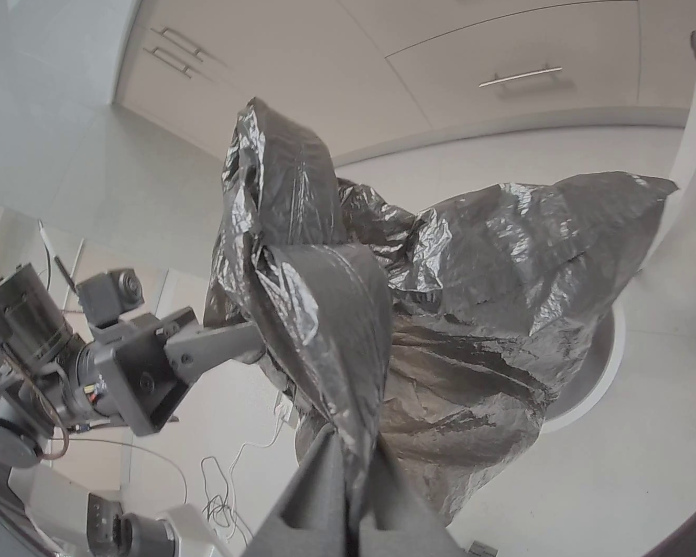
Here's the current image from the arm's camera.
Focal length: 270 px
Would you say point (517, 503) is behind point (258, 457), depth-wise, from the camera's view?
no

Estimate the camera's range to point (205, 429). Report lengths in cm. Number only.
103.2

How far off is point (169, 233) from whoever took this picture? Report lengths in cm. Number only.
86.1

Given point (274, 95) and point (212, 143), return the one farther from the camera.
point (212, 143)

